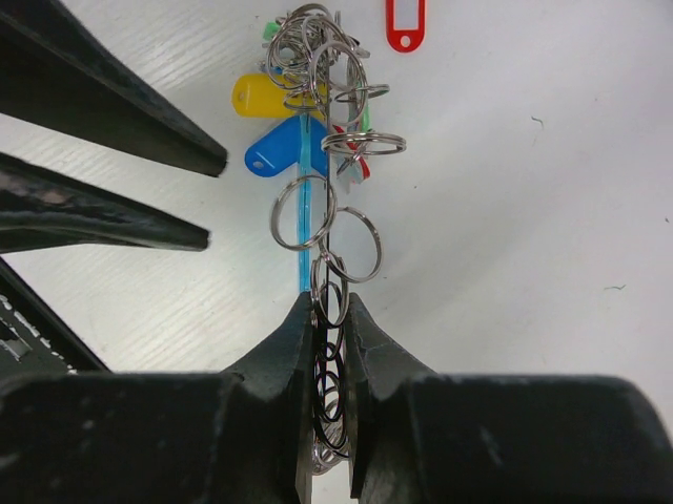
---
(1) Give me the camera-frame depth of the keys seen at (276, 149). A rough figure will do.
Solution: It's 22 cm away.
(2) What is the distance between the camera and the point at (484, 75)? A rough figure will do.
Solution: Maybe 24 cm.
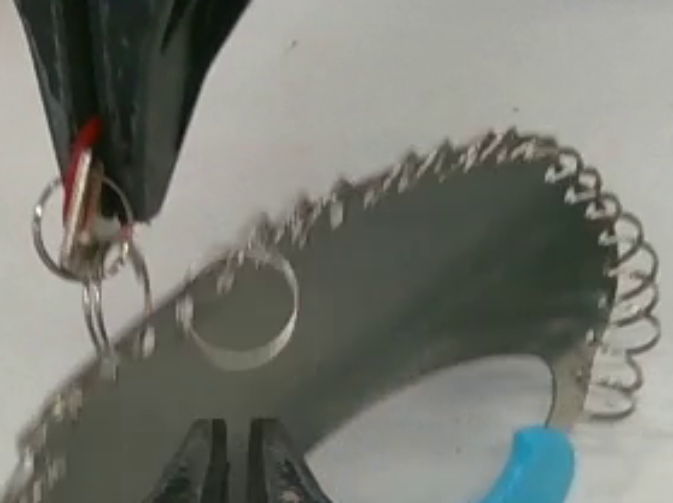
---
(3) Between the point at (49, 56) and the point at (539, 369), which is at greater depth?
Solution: I'd go with the point at (539, 369).
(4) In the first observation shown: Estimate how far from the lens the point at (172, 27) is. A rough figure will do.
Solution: The depth is 21 cm.
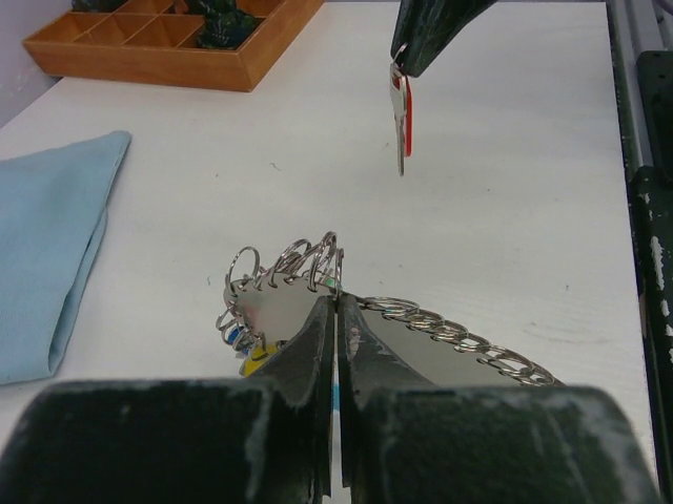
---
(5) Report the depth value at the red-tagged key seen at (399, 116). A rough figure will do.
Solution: Somewhere near 18 cm.
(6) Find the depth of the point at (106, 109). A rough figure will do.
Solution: Depth: 50 cm.
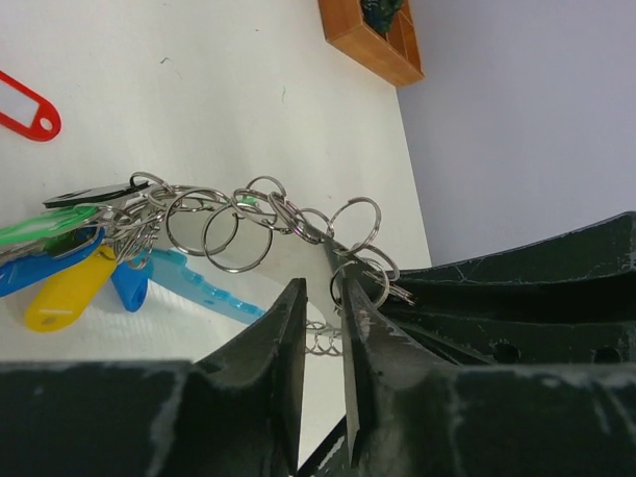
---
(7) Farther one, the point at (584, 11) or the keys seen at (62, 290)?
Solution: The farther one is the point at (584, 11).
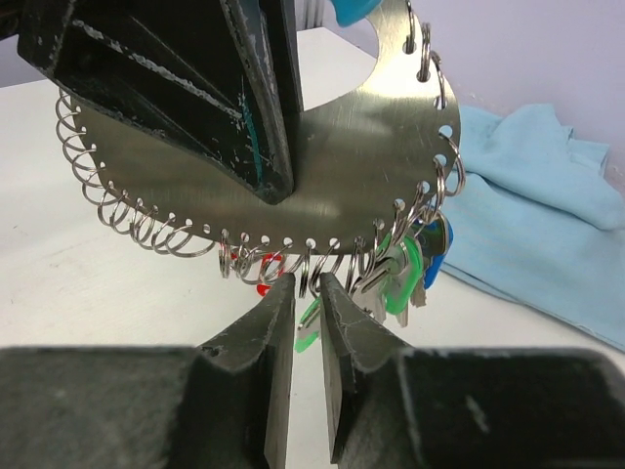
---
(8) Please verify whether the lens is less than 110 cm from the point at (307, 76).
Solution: yes
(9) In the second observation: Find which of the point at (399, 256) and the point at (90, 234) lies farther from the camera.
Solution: The more distant is the point at (399, 256).
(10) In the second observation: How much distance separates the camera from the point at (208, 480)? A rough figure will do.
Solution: Depth: 11 cm.
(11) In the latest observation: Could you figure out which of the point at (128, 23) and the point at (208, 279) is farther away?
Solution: The point at (208, 279).
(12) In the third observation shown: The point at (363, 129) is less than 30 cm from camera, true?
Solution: no
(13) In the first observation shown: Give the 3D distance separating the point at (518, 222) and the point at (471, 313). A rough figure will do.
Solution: 7 cm
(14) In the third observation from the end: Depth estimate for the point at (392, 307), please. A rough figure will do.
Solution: Approximately 14 cm.
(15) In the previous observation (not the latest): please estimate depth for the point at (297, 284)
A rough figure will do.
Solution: 14 cm, roughly.
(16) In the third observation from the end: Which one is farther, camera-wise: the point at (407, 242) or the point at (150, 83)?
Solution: The point at (150, 83) is more distant.
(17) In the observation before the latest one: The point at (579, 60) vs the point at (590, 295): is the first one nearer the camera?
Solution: no
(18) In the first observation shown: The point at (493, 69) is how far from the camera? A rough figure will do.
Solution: 24 cm or so.
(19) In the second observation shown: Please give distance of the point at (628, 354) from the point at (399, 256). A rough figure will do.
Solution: I get 12 cm.
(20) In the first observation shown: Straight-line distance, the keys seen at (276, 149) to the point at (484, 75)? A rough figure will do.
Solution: 13 cm
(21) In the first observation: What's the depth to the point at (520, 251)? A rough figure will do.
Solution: 27 cm or so.
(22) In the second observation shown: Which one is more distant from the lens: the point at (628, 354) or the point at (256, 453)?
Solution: The point at (628, 354) is further away.
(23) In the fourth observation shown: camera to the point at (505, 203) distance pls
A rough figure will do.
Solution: Somewhere near 67 cm.
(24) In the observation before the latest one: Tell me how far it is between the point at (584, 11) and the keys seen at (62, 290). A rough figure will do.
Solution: Roughly 74 cm in a straight line.
